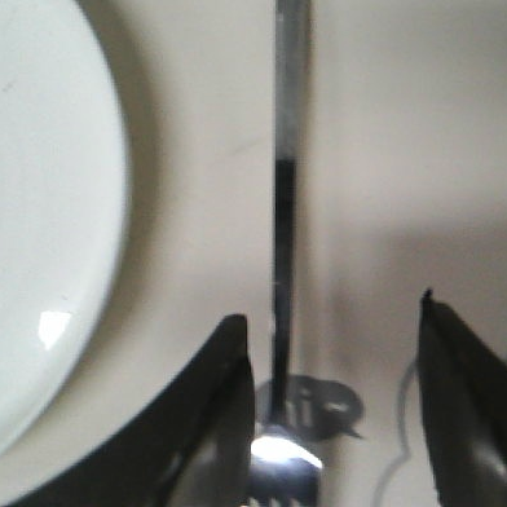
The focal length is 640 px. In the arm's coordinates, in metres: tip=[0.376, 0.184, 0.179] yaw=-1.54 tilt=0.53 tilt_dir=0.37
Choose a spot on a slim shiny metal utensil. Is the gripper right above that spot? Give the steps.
Slim shiny metal utensil: at (283, 475)
Going straight down, the gripper lands at: (381, 326)
Offset right in the image ≈ -0.027 m
Offset up in the image ≈ -0.038 m
Image right, in the arm's axes = (cos(yaw), sin(yaw)) = (cos(-1.54), sin(-1.54)) = (0.031, -1.000)
Image up, in the arm's axes = (-sin(yaw), cos(yaw)) = (1.000, 0.031)
Move = offset right · image right + offset up · image up = -0.027 · (0.031, -1.000) + (-0.038) · (1.000, 0.031) = (-0.039, 0.026) m
Target = tip + move = (0.376, 0.184) + (-0.039, 0.026) = (0.337, 0.210) m
Length of the move = √((-0.039)² + 0.026²) = 0.047 m
Lined up (within 0.02 m)? 0.047 ≥ 0.02, so no
